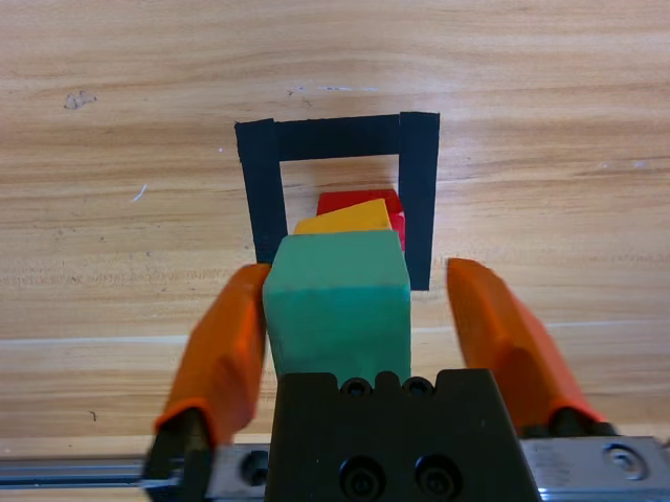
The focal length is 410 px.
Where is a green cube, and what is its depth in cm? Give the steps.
Pixel: (336, 290)
Edges: (265, 313), (410, 305)
Span in the image = √((410 − 265)² + (313 − 305)²) = 145 px
True span ≈ 4.1 cm
Depth = focal length × true span ÷ span in the image = 410 × 4.1 ÷ 145 = 11.6 cm
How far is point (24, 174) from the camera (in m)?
0.221
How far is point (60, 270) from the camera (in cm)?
24.7
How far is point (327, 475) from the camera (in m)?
0.064
